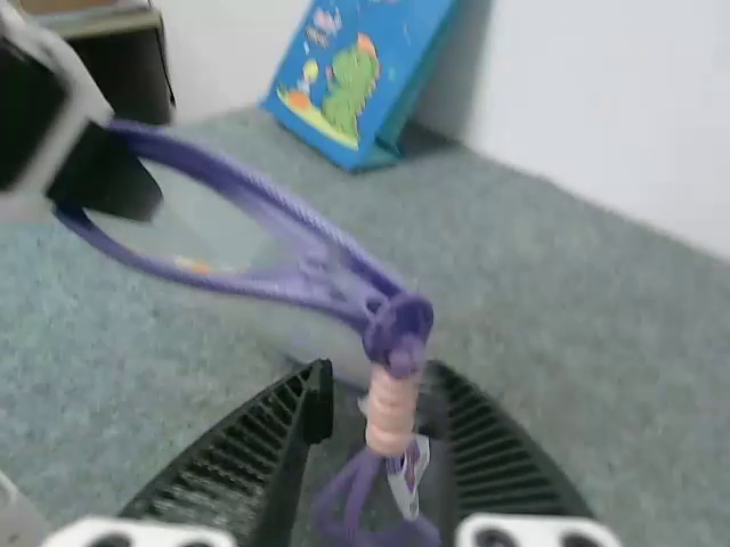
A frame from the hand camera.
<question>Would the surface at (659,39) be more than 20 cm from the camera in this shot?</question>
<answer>yep</answer>
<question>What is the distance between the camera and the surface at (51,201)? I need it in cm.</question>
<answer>14.3 cm</answer>
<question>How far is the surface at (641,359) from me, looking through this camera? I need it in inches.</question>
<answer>13.9 in</answer>
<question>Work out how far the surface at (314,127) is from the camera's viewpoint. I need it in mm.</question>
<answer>580 mm</answer>
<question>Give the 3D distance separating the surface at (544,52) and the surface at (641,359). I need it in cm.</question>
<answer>30.6 cm</answer>
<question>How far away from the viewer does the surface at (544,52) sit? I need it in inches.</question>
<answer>19.4 in</answer>
